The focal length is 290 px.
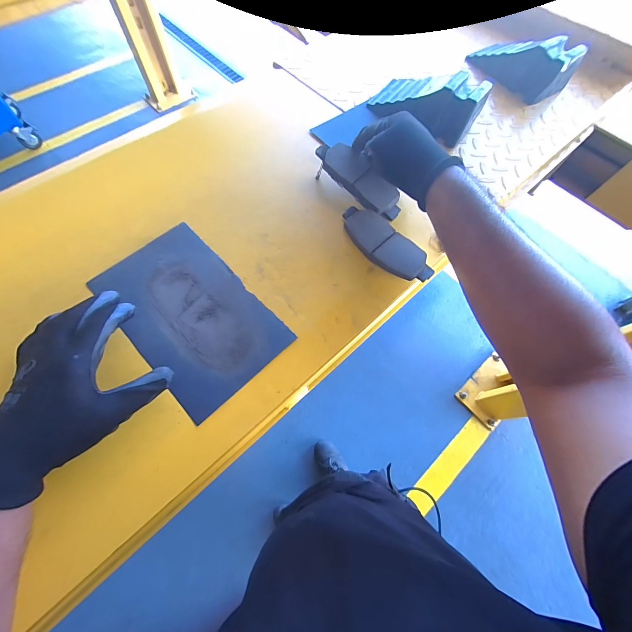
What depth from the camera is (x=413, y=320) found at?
1552 mm

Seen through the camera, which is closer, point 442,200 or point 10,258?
point 442,200

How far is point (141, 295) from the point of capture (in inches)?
14.05

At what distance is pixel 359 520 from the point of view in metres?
0.371

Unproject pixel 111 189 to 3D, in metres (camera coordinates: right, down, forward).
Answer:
(-0.294, -0.182, 0.423)

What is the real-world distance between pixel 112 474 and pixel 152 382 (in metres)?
0.093

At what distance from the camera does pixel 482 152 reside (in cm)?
48.4

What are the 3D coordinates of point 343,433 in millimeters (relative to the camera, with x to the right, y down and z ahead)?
(128, 535, 1346)

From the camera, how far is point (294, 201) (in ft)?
1.409

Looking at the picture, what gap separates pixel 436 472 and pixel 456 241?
1337mm

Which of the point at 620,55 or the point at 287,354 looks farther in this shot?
the point at 620,55

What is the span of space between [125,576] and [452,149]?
1.680 meters

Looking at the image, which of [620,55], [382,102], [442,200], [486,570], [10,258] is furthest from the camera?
[486,570]

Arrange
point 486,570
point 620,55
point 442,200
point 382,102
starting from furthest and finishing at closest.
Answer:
point 486,570 > point 620,55 > point 382,102 > point 442,200

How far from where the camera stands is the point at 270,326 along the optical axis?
0.347 m

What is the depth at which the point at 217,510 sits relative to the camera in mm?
1198

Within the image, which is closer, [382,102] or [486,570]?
[382,102]

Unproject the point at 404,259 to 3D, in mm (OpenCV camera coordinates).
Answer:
(113, -71, 375)

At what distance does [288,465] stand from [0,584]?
3.799 ft

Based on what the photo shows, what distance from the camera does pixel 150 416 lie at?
29.7 cm

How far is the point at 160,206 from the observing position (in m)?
0.420

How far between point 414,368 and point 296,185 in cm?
122.2

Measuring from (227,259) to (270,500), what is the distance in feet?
3.995
